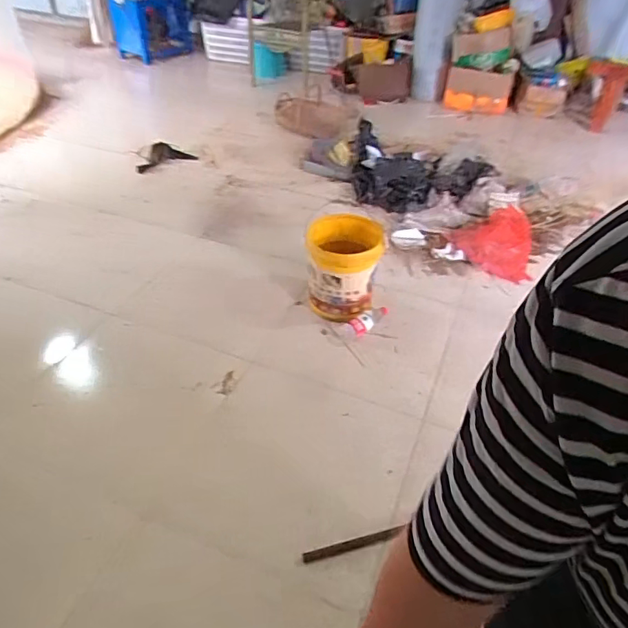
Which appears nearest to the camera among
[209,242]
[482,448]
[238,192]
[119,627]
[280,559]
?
[482,448]

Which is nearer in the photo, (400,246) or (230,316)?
(230,316)

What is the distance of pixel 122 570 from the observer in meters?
1.085

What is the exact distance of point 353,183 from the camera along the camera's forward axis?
247.6 cm

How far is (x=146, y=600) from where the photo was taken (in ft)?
3.417

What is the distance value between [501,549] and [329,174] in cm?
249.7

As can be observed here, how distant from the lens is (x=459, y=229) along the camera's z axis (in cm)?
221.8

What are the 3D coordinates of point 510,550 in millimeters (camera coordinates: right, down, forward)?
(109, 132, 276)

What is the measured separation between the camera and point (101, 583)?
106.5cm

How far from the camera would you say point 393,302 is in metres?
1.812

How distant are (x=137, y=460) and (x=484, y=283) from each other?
1.374m

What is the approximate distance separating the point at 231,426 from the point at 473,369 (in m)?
0.772

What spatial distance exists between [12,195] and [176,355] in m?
1.194

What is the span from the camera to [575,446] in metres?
0.232

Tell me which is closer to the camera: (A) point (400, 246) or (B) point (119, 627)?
(B) point (119, 627)

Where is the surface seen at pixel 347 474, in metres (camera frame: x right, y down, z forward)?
(0.088, 0.425, 1.313)

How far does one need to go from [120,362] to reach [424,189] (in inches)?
65.20

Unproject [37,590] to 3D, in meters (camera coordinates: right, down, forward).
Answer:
(-0.588, 0.588, 1.053)

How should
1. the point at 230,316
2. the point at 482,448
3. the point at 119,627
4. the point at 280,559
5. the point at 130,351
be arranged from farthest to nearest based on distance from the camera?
1. the point at 230,316
2. the point at 130,351
3. the point at 280,559
4. the point at 119,627
5. the point at 482,448

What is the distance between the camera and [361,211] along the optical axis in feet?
7.640

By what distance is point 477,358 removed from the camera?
160.3cm

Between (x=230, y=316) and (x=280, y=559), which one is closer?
(x=280, y=559)

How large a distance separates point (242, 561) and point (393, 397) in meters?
0.635
